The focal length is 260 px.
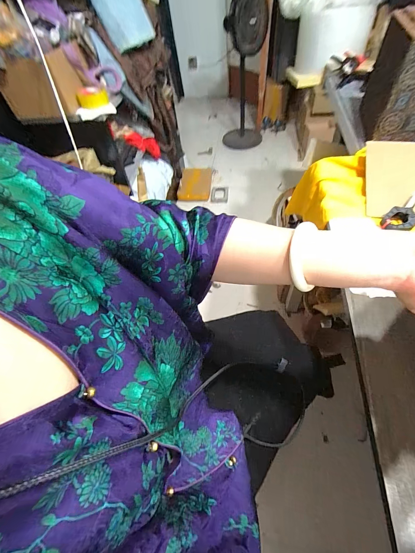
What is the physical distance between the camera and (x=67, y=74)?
86.2 cm

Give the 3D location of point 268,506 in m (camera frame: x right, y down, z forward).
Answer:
(0.230, 0.866, 0.972)

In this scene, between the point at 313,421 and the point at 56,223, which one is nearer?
the point at 56,223

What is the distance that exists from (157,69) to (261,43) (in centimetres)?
111.9

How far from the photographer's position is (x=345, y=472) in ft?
3.147

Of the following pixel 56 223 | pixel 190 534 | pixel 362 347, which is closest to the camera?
pixel 56 223

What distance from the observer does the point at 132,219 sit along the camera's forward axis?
0.278 m

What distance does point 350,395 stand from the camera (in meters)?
1.030

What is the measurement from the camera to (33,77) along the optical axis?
2.530 ft

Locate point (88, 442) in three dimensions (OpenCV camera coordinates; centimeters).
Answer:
(-8.9, 12.4, 19.2)

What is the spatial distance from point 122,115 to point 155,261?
111.8cm

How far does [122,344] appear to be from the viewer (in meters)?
0.260

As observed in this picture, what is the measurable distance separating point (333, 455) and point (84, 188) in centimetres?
124.2

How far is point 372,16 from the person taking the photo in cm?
186.0

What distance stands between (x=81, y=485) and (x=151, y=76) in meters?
1.393

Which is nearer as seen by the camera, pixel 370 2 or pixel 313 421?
pixel 313 421

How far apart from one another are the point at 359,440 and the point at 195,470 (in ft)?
3.116

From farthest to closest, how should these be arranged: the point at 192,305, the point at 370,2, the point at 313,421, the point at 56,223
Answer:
the point at 370,2 → the point at 313,421 → the point at 192,305 → the point at 56,223

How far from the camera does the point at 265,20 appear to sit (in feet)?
5.426

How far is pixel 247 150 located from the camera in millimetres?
2412

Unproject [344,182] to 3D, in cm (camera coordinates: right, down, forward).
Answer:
(36.5, -25.0, 68.5)

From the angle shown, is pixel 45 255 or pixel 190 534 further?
pixel 190 534

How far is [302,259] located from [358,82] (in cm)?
120.5
